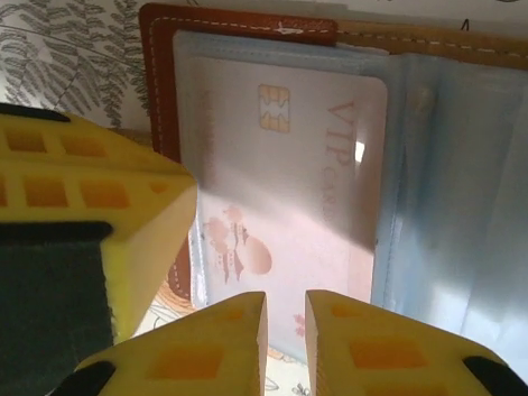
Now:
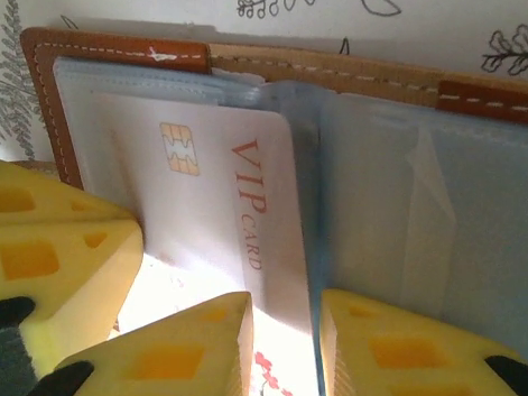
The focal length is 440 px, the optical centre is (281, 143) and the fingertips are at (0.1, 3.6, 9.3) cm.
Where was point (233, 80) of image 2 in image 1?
[354, 52]
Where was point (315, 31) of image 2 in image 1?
[439, 13]
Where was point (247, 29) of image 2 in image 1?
[374, 10]
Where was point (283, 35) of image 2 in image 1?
[408, 15]
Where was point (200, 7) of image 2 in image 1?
out of view
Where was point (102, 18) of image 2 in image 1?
out of view
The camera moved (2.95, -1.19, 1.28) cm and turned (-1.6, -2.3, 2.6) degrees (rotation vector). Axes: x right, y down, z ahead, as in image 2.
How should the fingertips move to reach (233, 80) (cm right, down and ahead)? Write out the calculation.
In image 1: (354, 52)
Lens distortion: small
Without the rotation = (354, 52) rotated by (1.6, 2.3, -2.6) degrees = (368, 35)
Disparity in x = 368 - 233 = 135 px
Pixels from centre = 368 - 281 = 87 px
Depth = (focal length * move right - pixels from centre * move ahead) / disparity = (440 * 2.95 - 87 * 1.28) / 135 = (1298 - 111.36) / 135 = 1186.64 / 135 = 8.8 cm
Right of the camera = (x - centre x) * depth / focal length = (233 - 281) * 8.8 / 440 = -1.0 cm
Down from the camera = (y - centre y) * depth / focal length = (80 - 143) * 8.8 / 440 = -1.3 cm
Offset = (right, down, depth) - fingertips = (-1.0, -1.3, 8.8) - (0.1, 3.6, 9.3) = (-1.1, -4.9, -0.5) cm
Would closing now pinch that exact spot? no
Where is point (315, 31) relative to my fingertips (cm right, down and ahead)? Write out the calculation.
In image 1: (439, 13)
Lens distortion: small
Without the rotation = (439, 13) rotated by (1.6, 2.3, -2.6) degrees = (454, -10)
Disparity in x = 454 - 315 = 139 px
Pixels from centre = 454 - 281 = 173 px
Depth = (focal length * move right - pixels from centre * move ahead) / disparity = (440 * 2.95 - 173 * 1.28) / 139 = (1298 - 221.44) / 139 = 1076.56 / 139 = 7.7 cm
Right of the camera = (x - centre x) * depth / focal length = (315 - 281) * 7.7 / 440 = 0.6 cm
Down from the camera = (y - centre y) * depth / focal length = (31 - 143) * 7.7 / 440 = -2.0 cm
Offset = (right, down, depth) - fingertips = (0.6, -2.0, 7.7) - (0.1, 3.6, 9.3) = (0.5, -5.6, -1.6) cm
Would closing now pinch that exact spot? no
